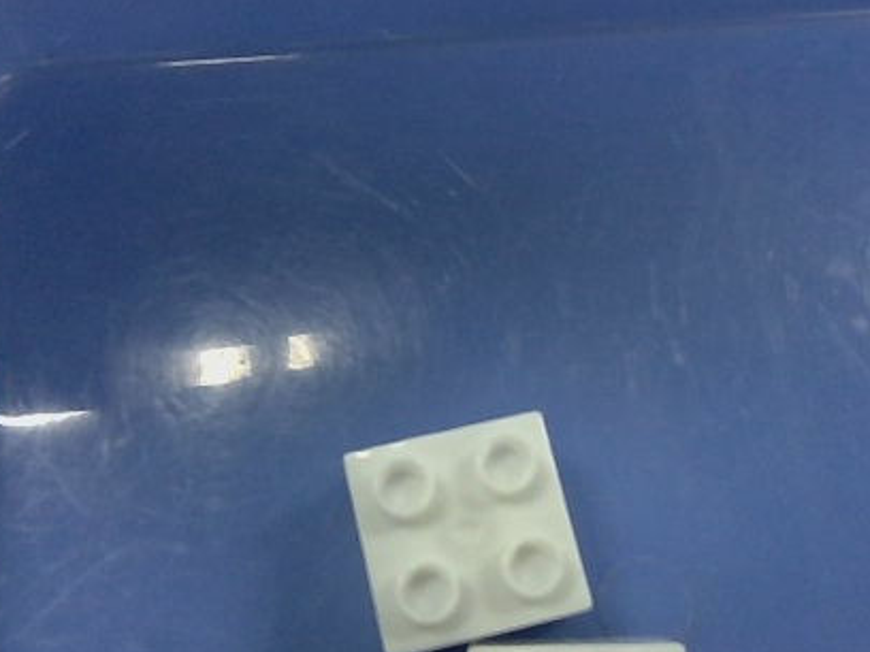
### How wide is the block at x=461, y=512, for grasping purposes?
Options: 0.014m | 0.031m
0.031m

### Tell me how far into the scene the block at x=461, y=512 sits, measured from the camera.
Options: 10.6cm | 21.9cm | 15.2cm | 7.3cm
15.2cm

